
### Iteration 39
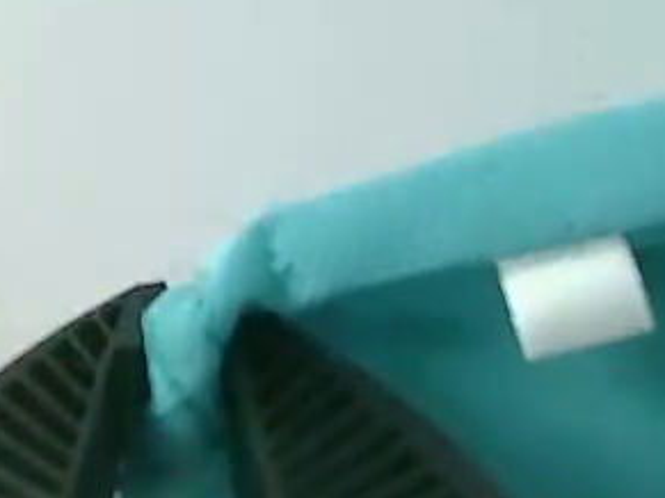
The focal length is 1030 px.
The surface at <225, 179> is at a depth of 24 in.

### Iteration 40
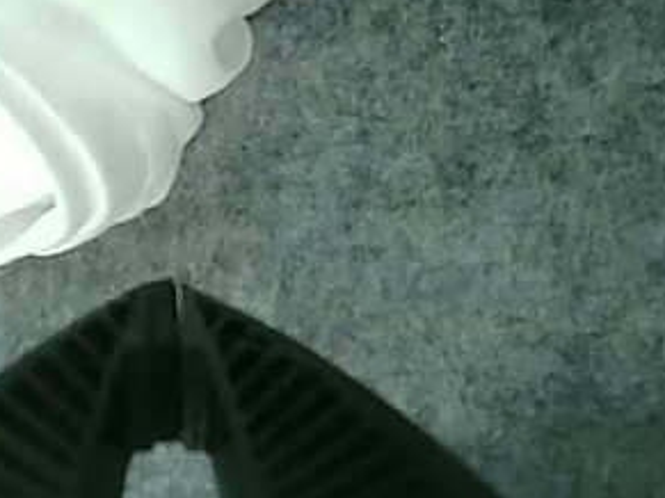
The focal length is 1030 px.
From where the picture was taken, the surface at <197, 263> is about 8 in away.
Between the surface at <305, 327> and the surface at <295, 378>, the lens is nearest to the surface at <295, 378>.
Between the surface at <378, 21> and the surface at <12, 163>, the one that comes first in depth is the surface at <12, 163>.
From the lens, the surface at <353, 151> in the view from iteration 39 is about 24 in away.
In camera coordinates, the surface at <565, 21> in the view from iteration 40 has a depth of 8 in.
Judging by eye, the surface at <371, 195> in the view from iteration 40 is 8 in from the camera.
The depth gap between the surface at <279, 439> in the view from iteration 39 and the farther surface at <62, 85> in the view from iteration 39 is 19 in.
